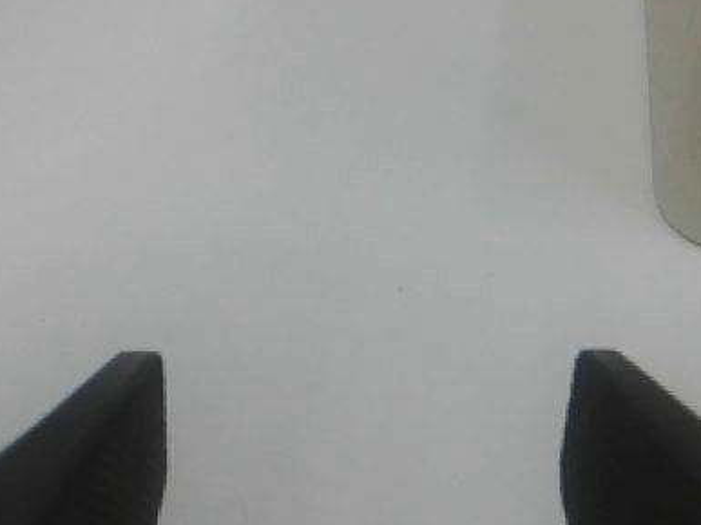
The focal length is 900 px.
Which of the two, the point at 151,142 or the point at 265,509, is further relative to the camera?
the point at 151,142

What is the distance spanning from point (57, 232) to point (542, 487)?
0.255 metres

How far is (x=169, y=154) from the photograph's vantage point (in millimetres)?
476

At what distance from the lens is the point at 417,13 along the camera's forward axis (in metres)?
0.541

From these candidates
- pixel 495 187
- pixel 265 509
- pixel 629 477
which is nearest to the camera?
pixel 629 477

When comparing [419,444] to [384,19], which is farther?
[384,19]

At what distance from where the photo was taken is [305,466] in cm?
38.0

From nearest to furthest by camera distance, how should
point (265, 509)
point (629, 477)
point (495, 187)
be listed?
point (629, 477) < point (265, 509) < point (495, 187)

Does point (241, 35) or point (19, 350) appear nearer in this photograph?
point (19, 350)

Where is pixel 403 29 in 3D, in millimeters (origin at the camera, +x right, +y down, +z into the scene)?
(31, -139, 532)

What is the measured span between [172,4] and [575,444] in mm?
484

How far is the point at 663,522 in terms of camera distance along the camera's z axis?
91mm

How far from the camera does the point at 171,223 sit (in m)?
0.451

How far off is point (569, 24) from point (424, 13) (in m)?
0.088

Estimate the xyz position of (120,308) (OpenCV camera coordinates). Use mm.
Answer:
(-106, 21, 422)

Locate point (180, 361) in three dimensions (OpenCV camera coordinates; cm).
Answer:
(-7.5, 4.3, 40.7)

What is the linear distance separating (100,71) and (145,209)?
0.107m

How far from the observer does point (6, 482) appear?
0.283ft

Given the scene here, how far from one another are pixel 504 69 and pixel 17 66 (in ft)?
0.913

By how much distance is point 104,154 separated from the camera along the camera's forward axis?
47.6cm

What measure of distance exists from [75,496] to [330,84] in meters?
0.436

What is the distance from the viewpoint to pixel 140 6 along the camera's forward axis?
0.544 metres

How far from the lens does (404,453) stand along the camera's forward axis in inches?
15.07
